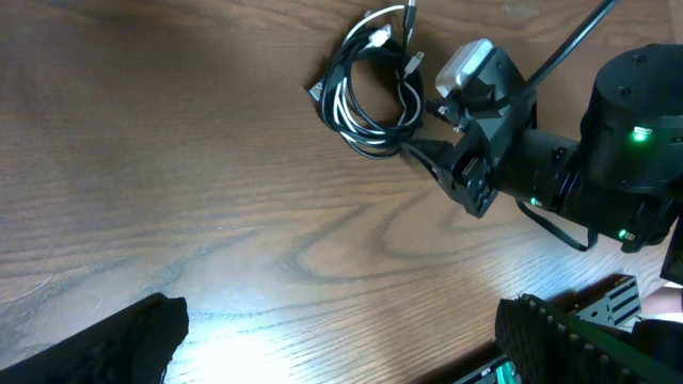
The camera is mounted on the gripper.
In this image, the depth of the spot at pixel (104, 107) is roughly 257 mm.
The spot at pixel (391, 267) has a depth from the camera of 366 mm.
Out of the spot at pixel (425, 256) and the spot at pixel (494, 34), the one further from the camera is the spot at pixel (494, 34).
The vector from the spot at pixel (371, 225) to the spot at pixel (391, 267) has a length of 50 mm.
